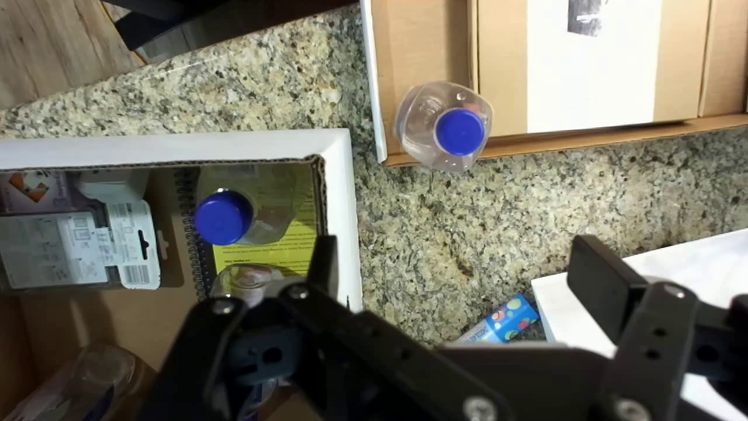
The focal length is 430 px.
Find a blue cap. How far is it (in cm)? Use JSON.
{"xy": [460, 129], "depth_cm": 27.8}
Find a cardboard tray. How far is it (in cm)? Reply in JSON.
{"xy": [422, 60], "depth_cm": 43.8}
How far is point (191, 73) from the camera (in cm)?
43.6
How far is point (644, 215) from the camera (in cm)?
49.4
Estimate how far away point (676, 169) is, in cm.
48.1
